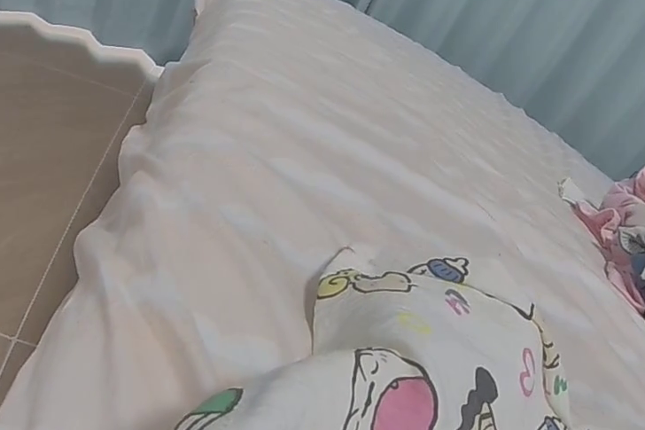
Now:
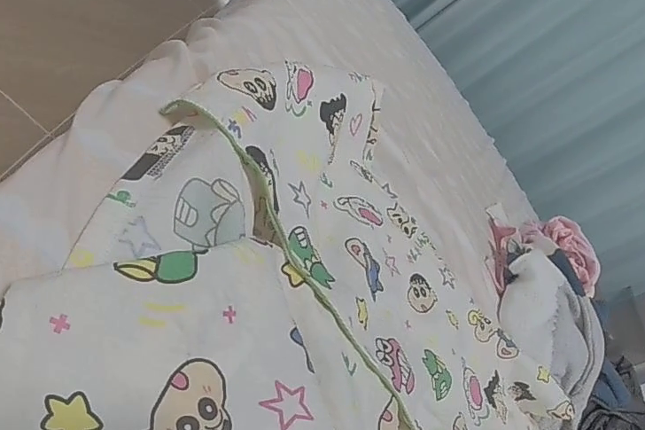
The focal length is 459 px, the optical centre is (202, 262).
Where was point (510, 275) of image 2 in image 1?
out of view
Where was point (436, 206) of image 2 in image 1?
[547, 257]
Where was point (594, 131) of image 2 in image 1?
[588, 31]
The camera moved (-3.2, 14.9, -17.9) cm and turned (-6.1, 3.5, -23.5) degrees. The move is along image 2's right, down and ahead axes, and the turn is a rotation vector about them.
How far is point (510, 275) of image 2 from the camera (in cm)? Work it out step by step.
In image 1: out of view, so can't triangulate
Depth by eye ≈ 59.4 cm
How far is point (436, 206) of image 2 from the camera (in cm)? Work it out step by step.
In image 1: (547, 257)
Lens distortion: too large to triangulate
Depth by eye ≈ 54.9 cm
